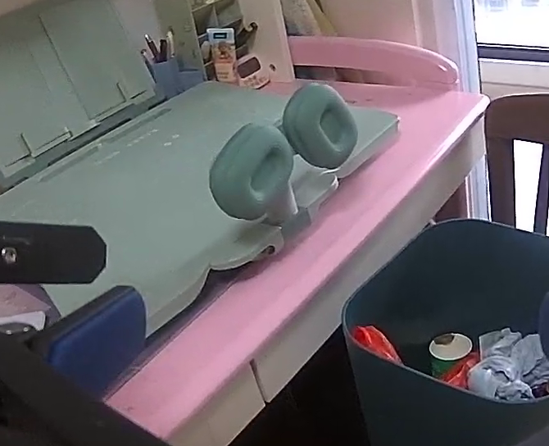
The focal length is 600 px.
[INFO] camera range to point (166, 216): 66.6 cm.
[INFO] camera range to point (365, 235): 64.7 cm.
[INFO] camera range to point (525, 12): 235.2 cm.
